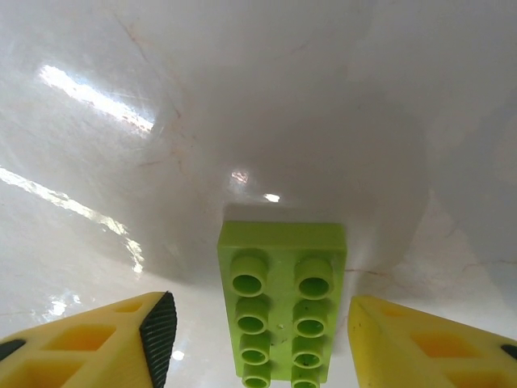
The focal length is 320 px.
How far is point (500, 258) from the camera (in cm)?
8.4
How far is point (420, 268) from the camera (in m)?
0.089
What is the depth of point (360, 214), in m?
0.080
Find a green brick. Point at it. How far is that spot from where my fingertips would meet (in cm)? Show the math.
Where the fingertips would meet: pixel (261, 307), depth ≈ 9.4 cm
Green brick: pixel (283, 270), depth ≈ 8.0 cm
Ahead = object depth − fingertip depth = 8.0 − 9.4 = -1.4 cm
Right of the fingertips ≈ 0.5 cm
Down from the fingertips ≈ -1.4 cm
Total distance = √(ahead² + right² + down²) = √((-1.4)² + 0.5² + (-1.4)²) = 2.0 cm
